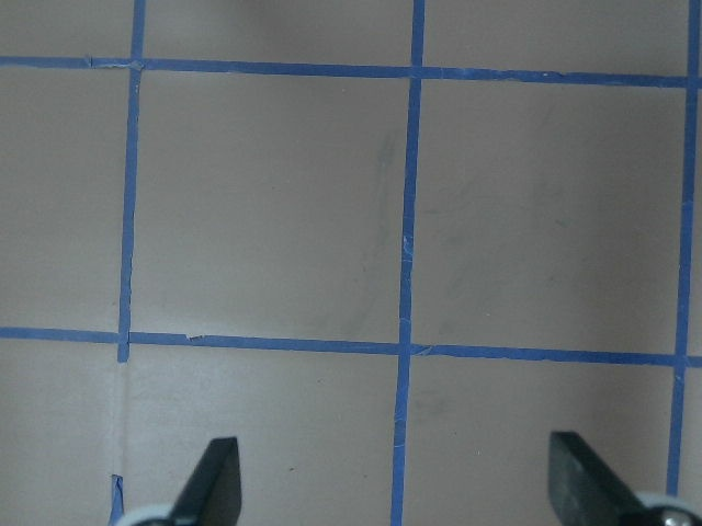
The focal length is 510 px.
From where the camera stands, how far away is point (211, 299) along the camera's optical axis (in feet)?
1.468

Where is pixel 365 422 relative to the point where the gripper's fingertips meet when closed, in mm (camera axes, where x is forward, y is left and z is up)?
(287, 1, -82)

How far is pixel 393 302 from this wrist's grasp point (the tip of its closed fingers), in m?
0.286

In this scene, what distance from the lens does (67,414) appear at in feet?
1.483

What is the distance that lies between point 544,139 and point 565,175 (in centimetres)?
3.6

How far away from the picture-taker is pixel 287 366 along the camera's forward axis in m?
0.447

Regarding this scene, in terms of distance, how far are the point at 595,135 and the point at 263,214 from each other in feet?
0.964

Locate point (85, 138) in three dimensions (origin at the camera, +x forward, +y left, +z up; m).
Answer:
(0.447, 0.235, 0.109)

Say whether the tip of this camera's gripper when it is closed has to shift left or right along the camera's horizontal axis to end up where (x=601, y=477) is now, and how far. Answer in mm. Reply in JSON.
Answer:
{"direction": "right", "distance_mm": 46}

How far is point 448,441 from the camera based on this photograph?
44.6 centimetres

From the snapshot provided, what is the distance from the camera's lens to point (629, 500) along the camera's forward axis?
110 millimetres

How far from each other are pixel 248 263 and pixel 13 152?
23.0 cm

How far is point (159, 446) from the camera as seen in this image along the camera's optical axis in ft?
1.480

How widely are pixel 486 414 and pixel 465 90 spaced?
0.926ft

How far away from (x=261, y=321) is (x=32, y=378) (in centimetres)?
21.2

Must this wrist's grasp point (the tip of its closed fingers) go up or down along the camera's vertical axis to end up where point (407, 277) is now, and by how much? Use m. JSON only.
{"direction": "up", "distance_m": 0.045}

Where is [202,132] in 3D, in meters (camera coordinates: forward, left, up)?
(0.445, 0.131, 0.114)

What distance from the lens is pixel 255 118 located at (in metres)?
0.443

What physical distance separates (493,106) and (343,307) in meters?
0.216

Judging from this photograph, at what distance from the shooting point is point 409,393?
17.56 inches

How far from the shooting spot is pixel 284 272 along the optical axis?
44.6 centimetres

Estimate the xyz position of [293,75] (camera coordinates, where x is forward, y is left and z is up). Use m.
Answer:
(0.442, 0.052, 0.163)
